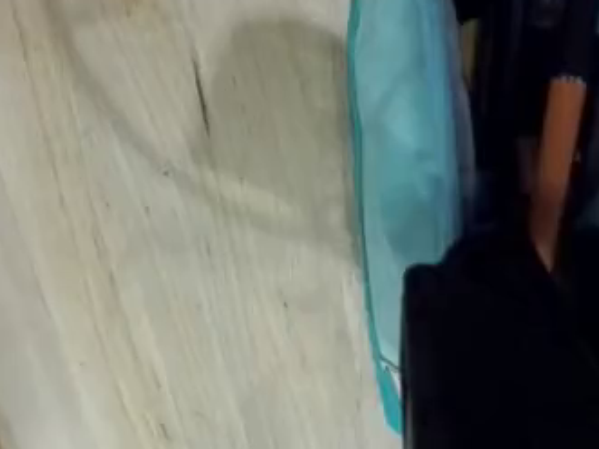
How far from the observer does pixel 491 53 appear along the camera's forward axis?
21.6 centimetres

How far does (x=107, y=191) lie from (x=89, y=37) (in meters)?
0.065

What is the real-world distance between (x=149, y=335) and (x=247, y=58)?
0.142 m

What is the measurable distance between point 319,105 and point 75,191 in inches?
4.44

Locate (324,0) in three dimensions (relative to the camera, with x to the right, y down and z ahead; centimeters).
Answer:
(1.0, -8.7, 25.3)

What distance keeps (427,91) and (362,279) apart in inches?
5.03

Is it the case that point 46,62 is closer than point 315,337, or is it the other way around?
point 46,62

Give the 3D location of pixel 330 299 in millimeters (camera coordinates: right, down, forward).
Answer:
(15, 35, 307)

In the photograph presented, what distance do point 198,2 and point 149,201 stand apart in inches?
3.49

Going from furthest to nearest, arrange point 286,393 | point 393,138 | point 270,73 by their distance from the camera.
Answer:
point 286,393 > point 270,73 > point 393,138

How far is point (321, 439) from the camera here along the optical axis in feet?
1.120

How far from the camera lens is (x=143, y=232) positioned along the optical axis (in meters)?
0.304

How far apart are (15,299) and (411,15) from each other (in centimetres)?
23.0

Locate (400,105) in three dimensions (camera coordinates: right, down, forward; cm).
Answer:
(3.1, -3.6, 19.5)

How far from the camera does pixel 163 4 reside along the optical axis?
262 mm

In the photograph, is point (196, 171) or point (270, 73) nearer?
point (270, 73)

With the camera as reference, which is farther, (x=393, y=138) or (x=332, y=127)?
(x=332, y=127)

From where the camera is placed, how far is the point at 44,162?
0.296 m

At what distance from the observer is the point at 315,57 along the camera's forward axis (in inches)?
10.33

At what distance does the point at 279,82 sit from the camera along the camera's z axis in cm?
26.8

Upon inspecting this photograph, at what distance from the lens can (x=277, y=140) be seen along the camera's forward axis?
10.98 inches

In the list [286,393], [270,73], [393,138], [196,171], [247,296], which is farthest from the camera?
[286,393]

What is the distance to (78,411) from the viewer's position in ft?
1.148
